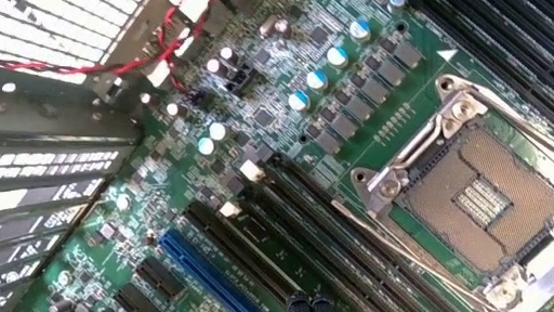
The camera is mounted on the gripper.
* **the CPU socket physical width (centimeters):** 5.8
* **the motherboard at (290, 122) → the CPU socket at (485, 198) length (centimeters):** 9.5
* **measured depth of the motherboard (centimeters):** 20.4
